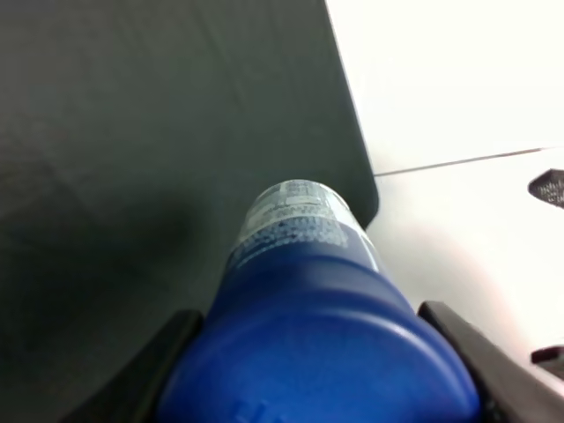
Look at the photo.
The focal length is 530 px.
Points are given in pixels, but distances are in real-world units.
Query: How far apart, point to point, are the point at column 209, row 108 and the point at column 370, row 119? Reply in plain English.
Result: Somewhere around 35.1 cm.
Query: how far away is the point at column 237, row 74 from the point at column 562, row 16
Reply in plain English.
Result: 36.6 cm or so.
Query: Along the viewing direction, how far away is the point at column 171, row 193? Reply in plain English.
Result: I'd say 35.1 cm.
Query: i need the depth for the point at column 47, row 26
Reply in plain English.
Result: Estimated at 28.7 cm.
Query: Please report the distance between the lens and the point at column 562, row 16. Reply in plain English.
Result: About 55.6 cm.
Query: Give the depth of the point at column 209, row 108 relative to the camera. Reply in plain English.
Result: About 38.5 cm.
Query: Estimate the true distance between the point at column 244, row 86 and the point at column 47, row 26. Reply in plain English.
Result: It's about 16.4 cm.
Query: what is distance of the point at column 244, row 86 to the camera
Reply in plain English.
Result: Looks like 42.0 cm.
